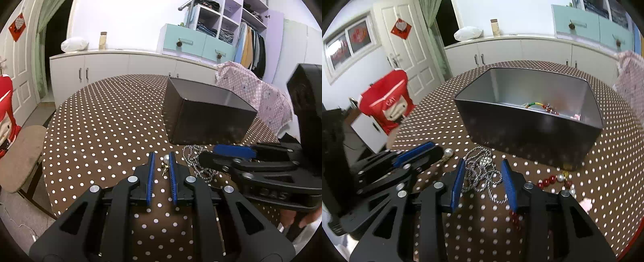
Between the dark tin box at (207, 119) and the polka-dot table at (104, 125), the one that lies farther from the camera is the polka-dot table.
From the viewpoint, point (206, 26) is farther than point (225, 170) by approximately 29.1 inches.
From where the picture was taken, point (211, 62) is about 40.3 inches away.
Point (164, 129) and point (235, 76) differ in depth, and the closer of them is point (164, 129).
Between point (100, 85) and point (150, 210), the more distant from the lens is point (100, 85).
